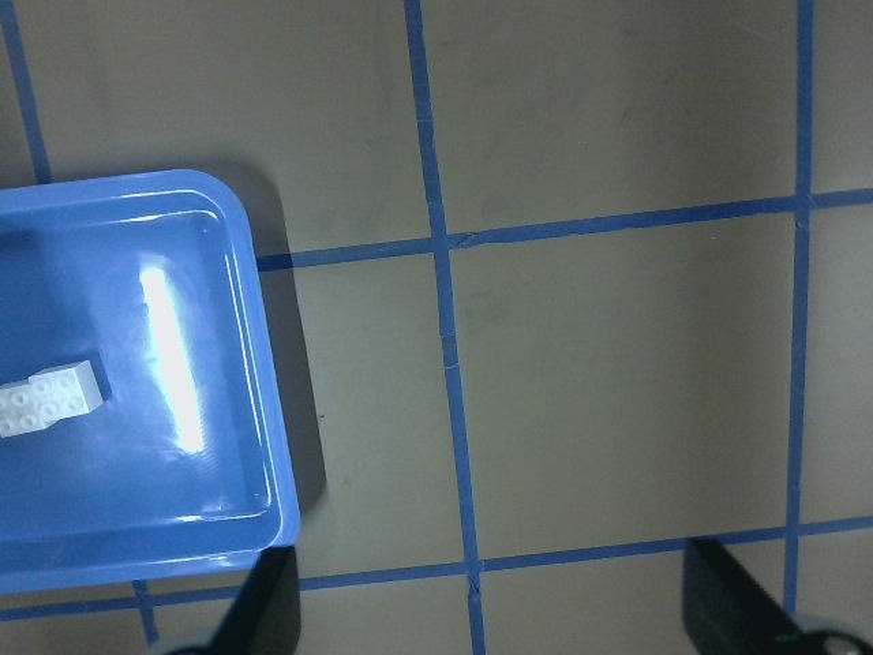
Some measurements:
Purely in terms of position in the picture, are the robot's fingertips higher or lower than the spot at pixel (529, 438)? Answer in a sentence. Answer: In the picture, the robot's fingertips appear lower than the spot at pixel (529, 438).
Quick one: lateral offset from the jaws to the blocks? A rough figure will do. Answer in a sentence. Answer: To line the gripper up with the blocks, it needs to move 10 inches to the left.
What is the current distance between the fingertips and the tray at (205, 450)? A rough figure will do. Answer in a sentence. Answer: Measured at the fingertips, my distance to the tray is 13 inches.
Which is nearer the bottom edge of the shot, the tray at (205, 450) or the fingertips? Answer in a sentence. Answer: The fingertips are nearer the bottom of the shot than the tray at (205, 450).
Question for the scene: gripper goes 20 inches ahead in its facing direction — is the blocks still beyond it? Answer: no
